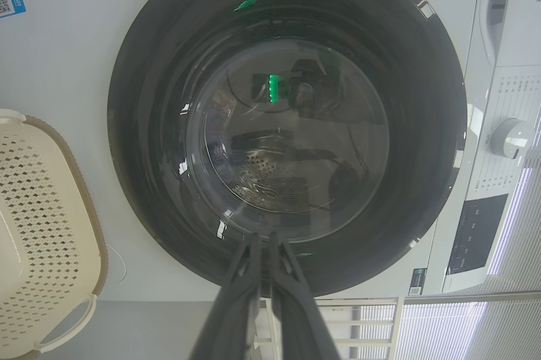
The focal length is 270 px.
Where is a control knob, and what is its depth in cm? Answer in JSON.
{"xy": [511, 138], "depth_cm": 40.1}
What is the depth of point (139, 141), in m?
0.372
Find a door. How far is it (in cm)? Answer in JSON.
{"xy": [151, 138], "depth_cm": 37.2}
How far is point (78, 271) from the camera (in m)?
0.447
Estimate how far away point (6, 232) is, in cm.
42.3
